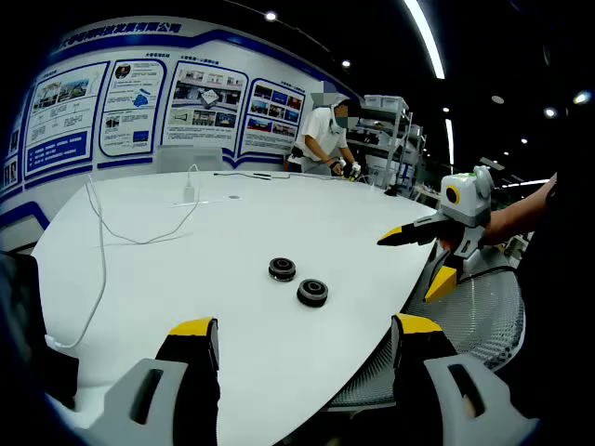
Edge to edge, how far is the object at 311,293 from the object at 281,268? Approx. 3 cm.
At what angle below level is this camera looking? Approx. 21°.
